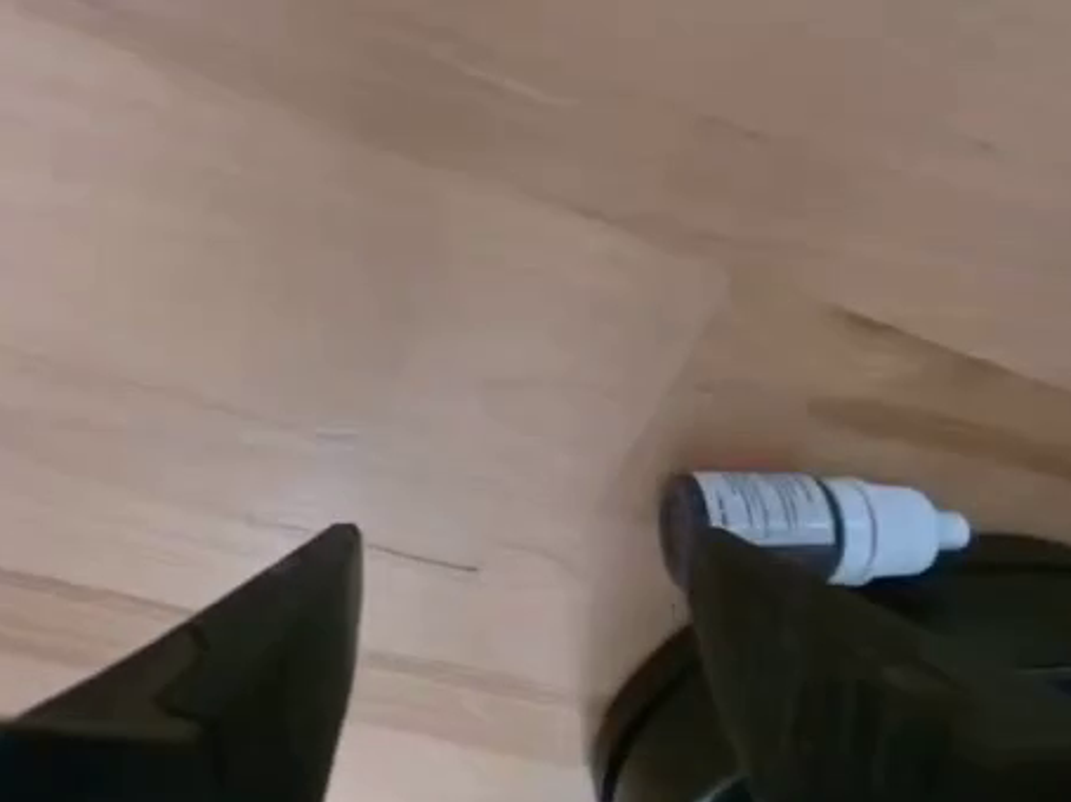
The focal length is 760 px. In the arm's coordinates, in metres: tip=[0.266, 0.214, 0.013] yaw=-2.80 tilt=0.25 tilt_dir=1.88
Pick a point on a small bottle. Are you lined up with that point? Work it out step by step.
Small bottle: at (857, 529)
Spot straight below the gripper: (530, 466)
Error right in the image ≈ 0.049 m
Error up in the image ≈ -0.003 m
Image right, in the arm's axes = (cos(yaw), sin(yaw)) = (cos(-2.80), sin(-2.80)) = (-0.942, -0.335)
Image up, in the arm's axes = (-sin(yaw), cos(yaw)) = (0.335, -0.942)
Move = error right * image right + error up * image up = 0.049 * (-0.942, -0.335) + (-0.003) * (0.335, -0.942) = (-0.047, -0.014) m
Goal = tip + move = (0.266, 0.214) + (-0.047, -0.014) = (0.219, 0.200) m
Distance to move = sqrt((-0.047)^2 + (-0.014)^2) = 0.049 m
Lined up (within 0.02 m)? 0.049 >= 0.02, so no
